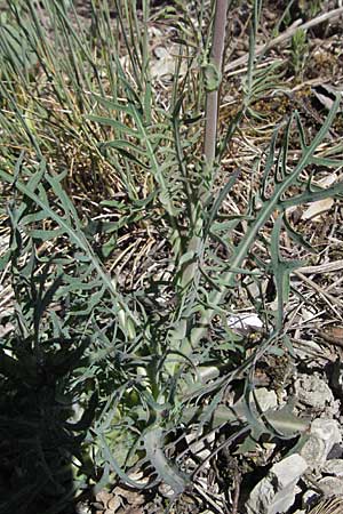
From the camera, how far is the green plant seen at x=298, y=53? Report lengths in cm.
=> 123.2 centimetres
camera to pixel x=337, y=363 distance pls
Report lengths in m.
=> 0.977 metres
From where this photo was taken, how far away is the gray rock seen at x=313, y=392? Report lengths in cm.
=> 97.1 centimetres
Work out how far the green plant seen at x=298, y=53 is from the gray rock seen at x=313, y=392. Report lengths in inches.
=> 16.8 inches
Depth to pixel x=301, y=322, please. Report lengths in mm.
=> 1010 millimetres
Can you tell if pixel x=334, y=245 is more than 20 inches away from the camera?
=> yes
